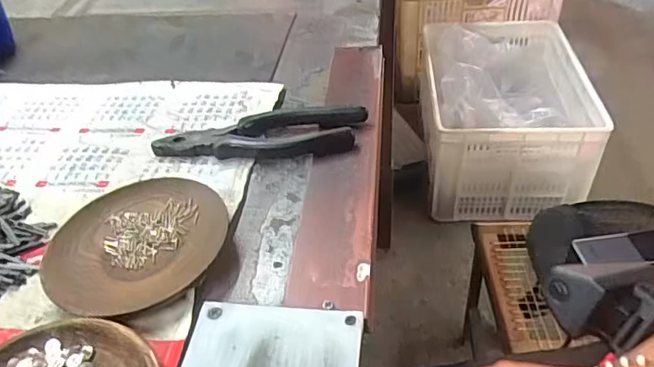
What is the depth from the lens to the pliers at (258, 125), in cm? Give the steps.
Opposite edges: (152, 141), (353, 129)
Physical size across the view ≈ 16.2 cm
Size in pixels = √((353 − 152)² + (141 − 129)²) = 201 px
Focal length ≈ 540 px
Distance = focal length × physical size / size in pixels = 540 × 16.2 / 201 = 43.5 cm
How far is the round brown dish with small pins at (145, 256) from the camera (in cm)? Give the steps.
Opposite edges: (45, 293), (224, 202)
Physical size across the view ≈ 13.2 cm
Size in pixels = √((224 − 45)² + (293 − 202)²) = 201 px
Distance = focal length × physical size / size in pixels = 540 × 13.2 / 201 = 35.5 cm
